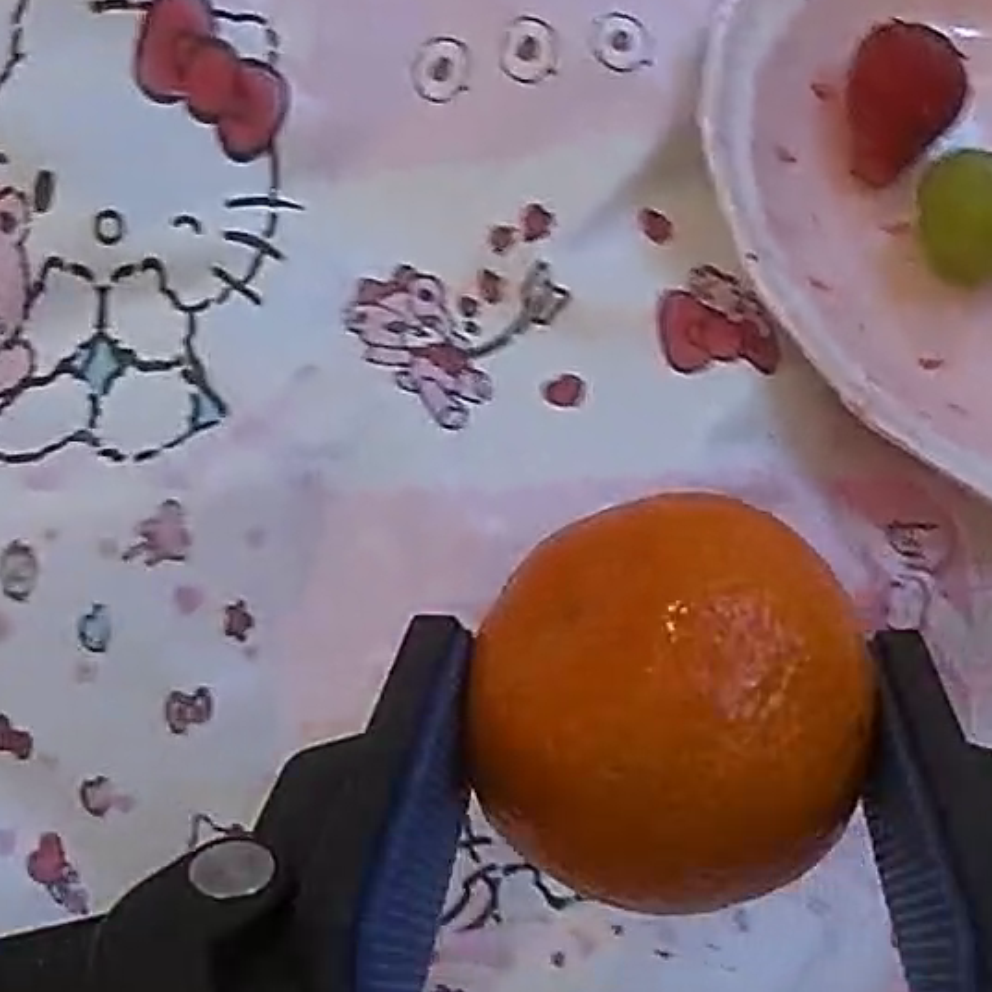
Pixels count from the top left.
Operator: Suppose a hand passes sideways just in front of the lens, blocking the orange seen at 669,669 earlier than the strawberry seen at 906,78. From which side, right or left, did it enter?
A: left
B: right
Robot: A
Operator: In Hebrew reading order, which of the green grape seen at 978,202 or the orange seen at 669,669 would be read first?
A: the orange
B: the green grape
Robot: B
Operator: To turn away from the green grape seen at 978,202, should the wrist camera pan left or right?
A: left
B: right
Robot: A
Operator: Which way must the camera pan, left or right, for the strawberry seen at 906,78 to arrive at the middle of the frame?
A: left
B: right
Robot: B
